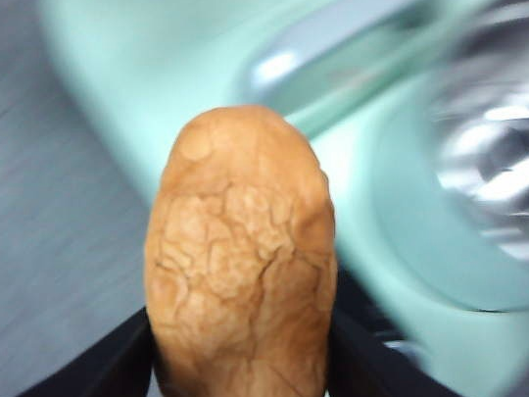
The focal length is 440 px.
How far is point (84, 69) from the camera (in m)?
0.252
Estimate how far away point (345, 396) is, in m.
0.098
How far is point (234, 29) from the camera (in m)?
0.260
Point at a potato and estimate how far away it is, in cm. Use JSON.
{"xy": [241, 259], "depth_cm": 10.3}
